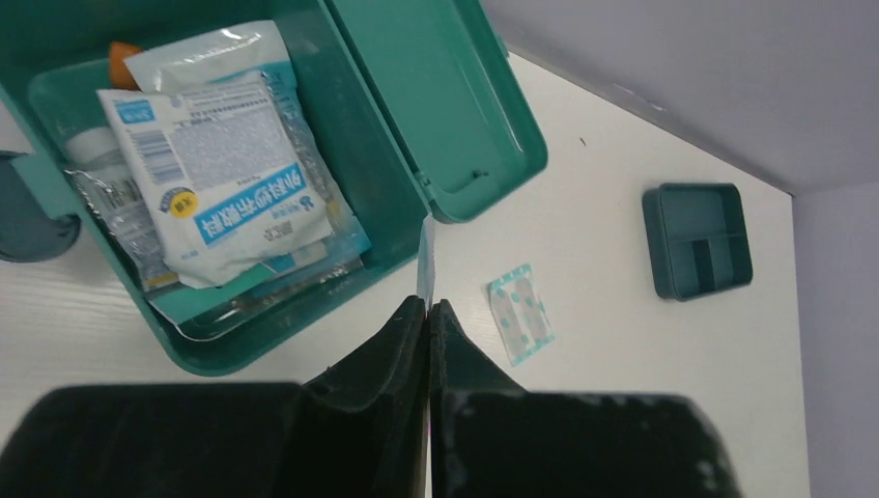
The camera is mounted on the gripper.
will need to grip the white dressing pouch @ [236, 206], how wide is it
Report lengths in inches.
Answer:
Measured across, the white dressing pouch @ [236, 206] comes to 3.4 in.
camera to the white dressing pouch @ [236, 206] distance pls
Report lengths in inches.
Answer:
The white dressing pouch @ [236, 206] appears at a camera distance of 10.2 in.
